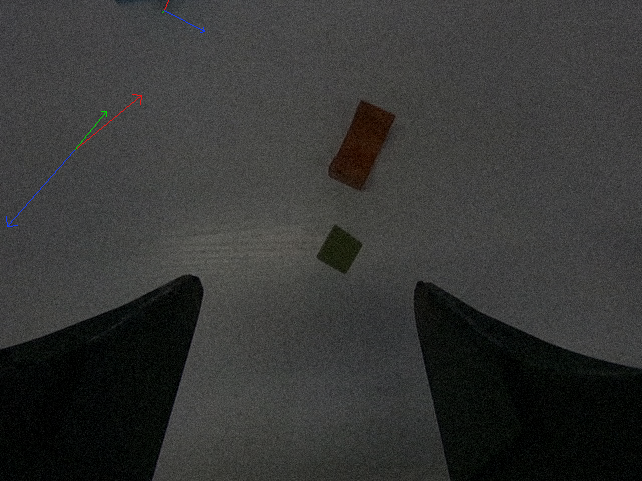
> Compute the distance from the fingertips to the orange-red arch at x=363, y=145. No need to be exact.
approximately 0.20 m
